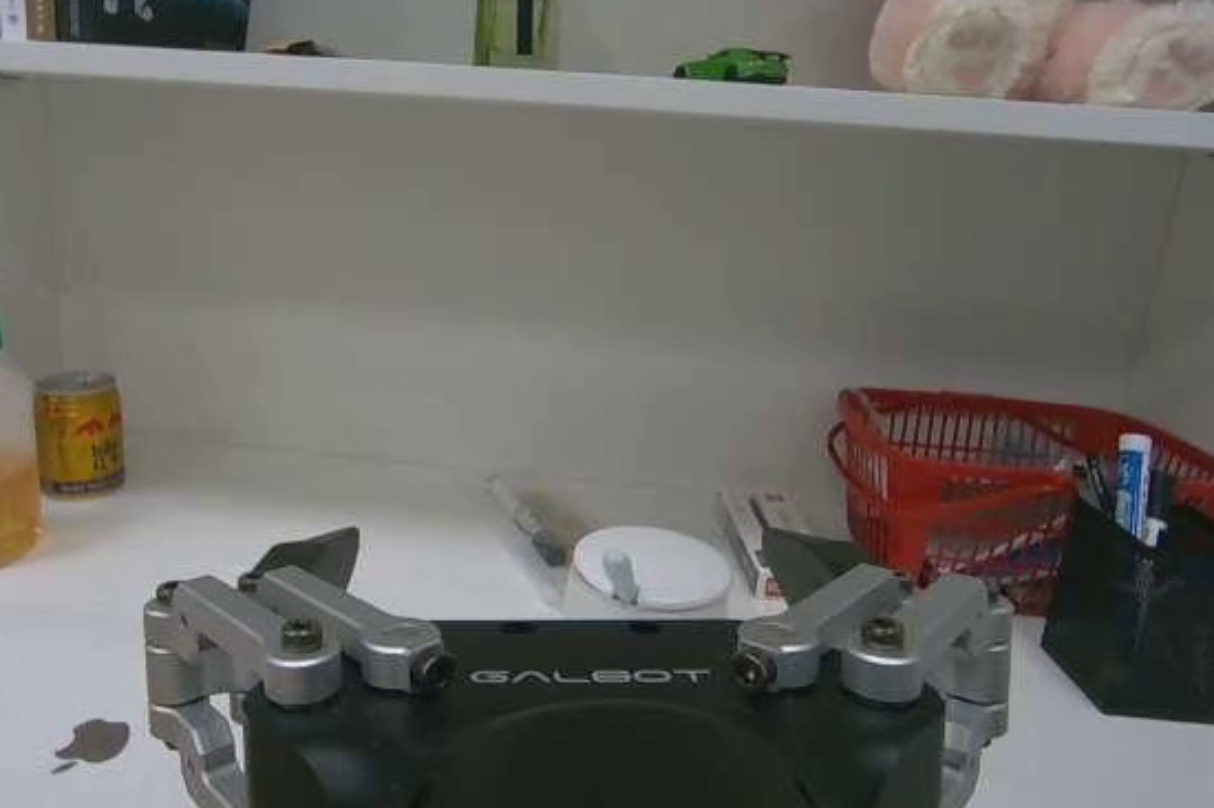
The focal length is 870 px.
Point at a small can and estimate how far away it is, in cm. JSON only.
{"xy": [80, 400], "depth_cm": 68.0}
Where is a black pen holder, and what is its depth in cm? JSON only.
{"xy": [1135, 614], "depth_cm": 50.4}
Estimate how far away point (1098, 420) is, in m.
0.723
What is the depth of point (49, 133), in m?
0.773
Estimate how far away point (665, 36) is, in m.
0.706
